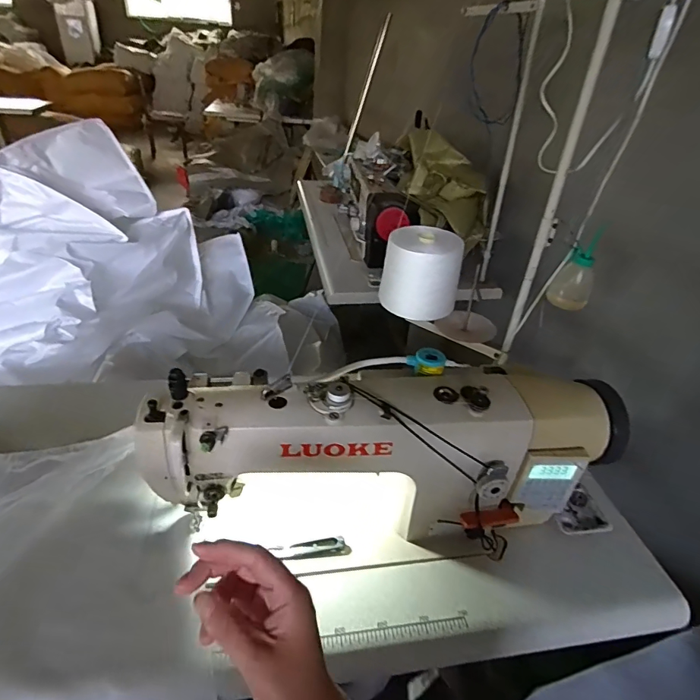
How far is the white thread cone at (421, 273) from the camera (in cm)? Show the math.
Endpoints: (420, 225), (420, 321)
Actual size ≈ 20.2 cm
Size in the image = 321 − 225 = 96 px
Focal length ≈ 440 px
Distance from the camera = focal length × actual size / size in the image = 440 × 20.2 / 96 = 92.6 cm
